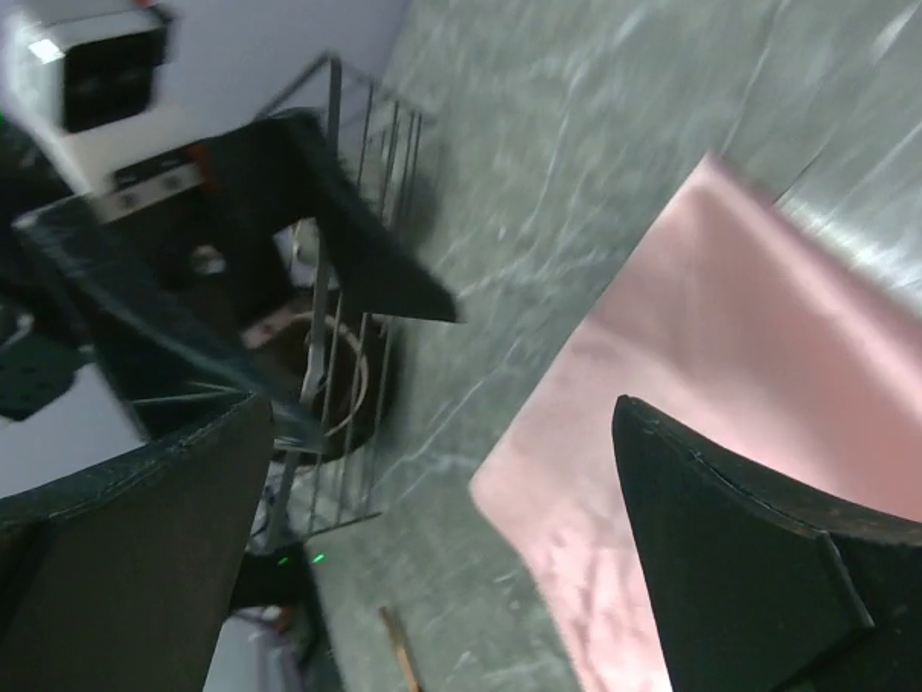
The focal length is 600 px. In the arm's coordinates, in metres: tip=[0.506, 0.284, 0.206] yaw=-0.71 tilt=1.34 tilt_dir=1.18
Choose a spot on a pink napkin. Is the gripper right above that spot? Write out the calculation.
Pink napkin: at (729, 323)
Spot straight below the gripper: (804, 455)
Error right in the picture ≈ -0.025 m
Error up in the picture ≈ 0.064 m
Picture right, in the arm's axes = (cos(yaw), sin(yaw)) = (cos(-0.71), sin(-0.71)) = (0.758, -0.652)
Picture up, in the arm's axes = (-sin(yaw), cos(yaw)) = (0.652, 0.758)
Move = error right × picture right + error up × picture up = -0.025 × (0.758, -0.652) + 0.064 × (0.652, 0.758) = (0.023, 0.065) m
New position = tip + move = (0.506, 0.284) + (0.023, 0.065) = (0.529, 0.349) m
Distance to move = √(0.023² + 0.065²) = 0.069 m
Lined up (within 0.02 m)? 0.069 ≥ 0.02, so no
